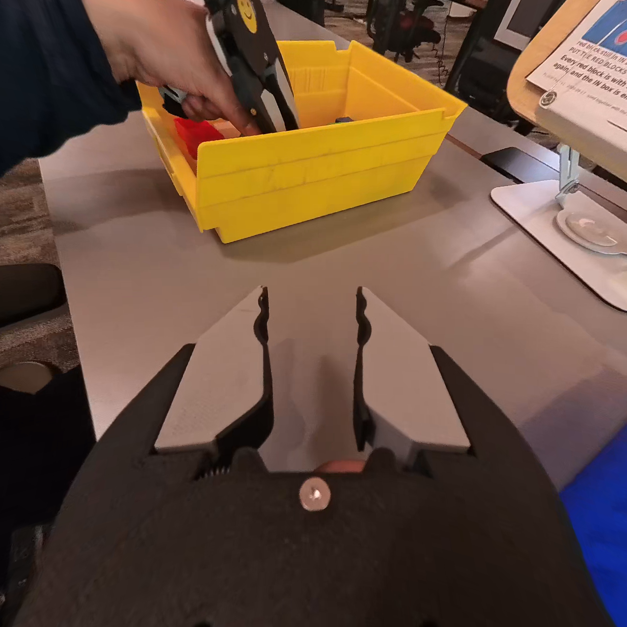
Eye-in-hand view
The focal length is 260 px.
Q1. Point <67, 378> and point <374, 378>: which one is nearer to the camera?
A1. Point <374, 378>.

Q2. How much distance separates the camera from point <118, 393>? Round it.
A2. 18 centimeters.

Q3. How big is the depth gap between point <435, 13> and point <131, 113>? Round it.
A3. 278 centimeters.

Q4. Is point <414, 297> nearer to the camera than point <32, 162>, or the other way round?
A4. Point <414, 297>.

